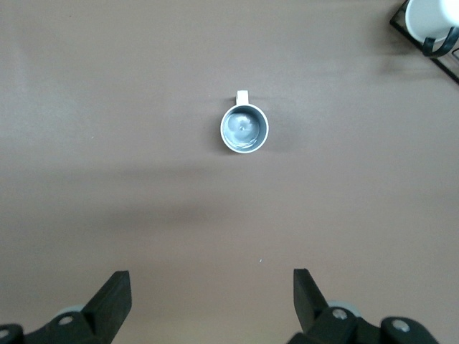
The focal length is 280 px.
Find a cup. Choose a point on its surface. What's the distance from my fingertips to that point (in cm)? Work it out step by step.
Where the fingertips would meet: pixel (213, 274), depth ≈ 16.4 cm
Cup: pixel (244, 127), depth ≈ 55.7 cm
Ahead = object depth - fingertip depth = 55.7 - 16.4 = 39.3 cm
Right of the fingertips ≈ 3.8 cm
Down from the fingertips ≈ -15.2 cm
Distance = √(ahead² + right² + down²) = √(39.3² + 3.8² + (-15.2)²) = 42.3 cm
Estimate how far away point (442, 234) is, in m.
0.608
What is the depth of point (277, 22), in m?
0.536
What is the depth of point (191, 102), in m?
0.559
